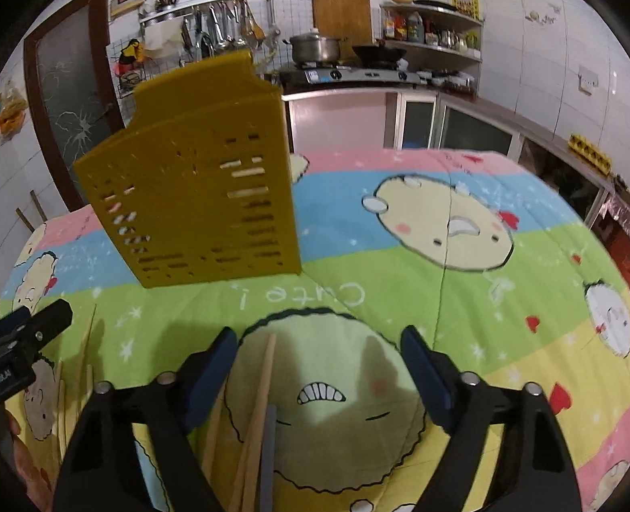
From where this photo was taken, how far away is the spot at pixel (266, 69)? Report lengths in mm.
Approximately 1106 mm.
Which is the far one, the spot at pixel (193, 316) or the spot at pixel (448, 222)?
It would be the spot at pixel (448, 222).
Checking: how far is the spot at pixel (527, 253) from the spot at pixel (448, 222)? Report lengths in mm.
Just about 90 mm.
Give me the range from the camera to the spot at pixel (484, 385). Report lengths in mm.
It's about 63 mm away.
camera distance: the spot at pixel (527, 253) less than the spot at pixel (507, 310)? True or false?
false
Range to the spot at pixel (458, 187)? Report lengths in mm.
249 mm from the camera.
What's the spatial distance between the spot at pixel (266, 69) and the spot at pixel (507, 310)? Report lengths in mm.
Somewhere around 1529 mm.
